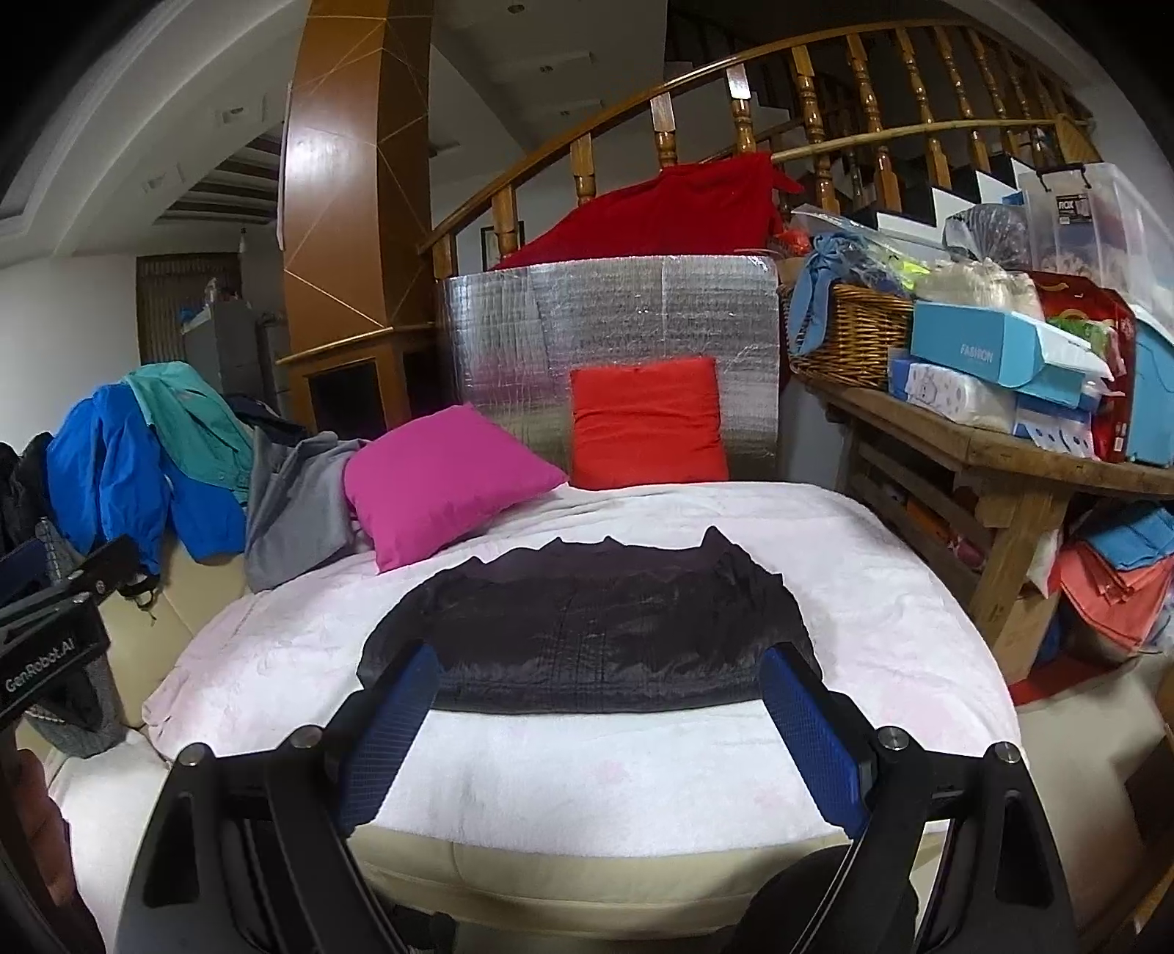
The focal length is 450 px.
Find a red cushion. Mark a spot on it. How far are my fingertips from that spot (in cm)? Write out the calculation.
Where the fingertips would meet: at (596, 640), depth ≈ 12.9 cm
Red cushion: at (646, 423), depth ≈ 117.3 cm
Ahead = object depth - fingertip depth = 117.3 - 12.9 = 104.4 cm
Right of the fingertips ≈ 14.1 cm
Down from the fingertips ≈ -28.3 cm
Total distance = sqrt(ahead^2 + right^2 + down^2) = sqrt(104.4^2 + 14.1^2 + (-28.3)^2) = 109.1 cm
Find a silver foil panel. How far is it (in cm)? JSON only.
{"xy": [610, 323], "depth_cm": 122.8}
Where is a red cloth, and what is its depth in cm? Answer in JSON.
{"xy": [661, 213], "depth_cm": 107.0}
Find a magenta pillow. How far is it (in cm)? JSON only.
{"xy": [445, 481], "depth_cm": 83.5}
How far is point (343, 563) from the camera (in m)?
0.83
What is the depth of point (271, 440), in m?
0.93
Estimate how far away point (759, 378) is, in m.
1.21
